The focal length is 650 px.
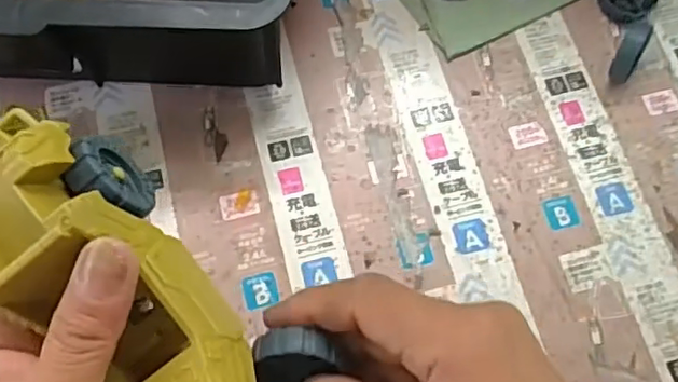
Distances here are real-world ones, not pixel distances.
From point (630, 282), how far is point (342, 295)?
0.226m

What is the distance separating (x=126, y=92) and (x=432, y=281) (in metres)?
0.232

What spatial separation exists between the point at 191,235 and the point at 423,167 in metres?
0.150

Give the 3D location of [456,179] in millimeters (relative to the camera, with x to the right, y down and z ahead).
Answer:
(75, -7, 412)

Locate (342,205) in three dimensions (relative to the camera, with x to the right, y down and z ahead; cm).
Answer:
(0.2, 0.9, 40.3)

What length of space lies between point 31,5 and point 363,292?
224mm

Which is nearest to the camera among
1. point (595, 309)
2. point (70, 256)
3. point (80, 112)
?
point (70, 256)

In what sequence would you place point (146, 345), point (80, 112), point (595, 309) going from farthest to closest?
point (80, 112), point (595, 309), point (146, 345)

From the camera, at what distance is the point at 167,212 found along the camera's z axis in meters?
0.399

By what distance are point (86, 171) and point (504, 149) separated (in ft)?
0.883

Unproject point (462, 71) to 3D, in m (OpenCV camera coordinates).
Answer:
(0.084, -0.081, 0.437)

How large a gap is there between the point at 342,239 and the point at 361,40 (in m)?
0.141

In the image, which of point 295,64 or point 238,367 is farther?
point 295,64

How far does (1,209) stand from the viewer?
0.240 metres

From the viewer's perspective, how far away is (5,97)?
0.424 metres

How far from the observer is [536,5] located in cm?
45.0

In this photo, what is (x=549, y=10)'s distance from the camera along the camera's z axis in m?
0.450

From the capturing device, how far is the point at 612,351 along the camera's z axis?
37.7 cm

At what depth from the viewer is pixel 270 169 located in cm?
41.1

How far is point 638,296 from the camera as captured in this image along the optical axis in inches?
15.24

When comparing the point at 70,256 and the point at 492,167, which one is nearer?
the point at 70,256

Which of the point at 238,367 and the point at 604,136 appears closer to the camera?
the point at 238,367

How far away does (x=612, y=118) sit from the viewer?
42.7cm
